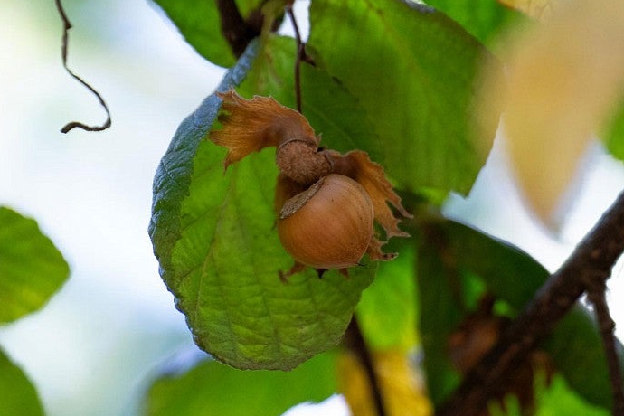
width (the brown nut shell) = 1.5 cm
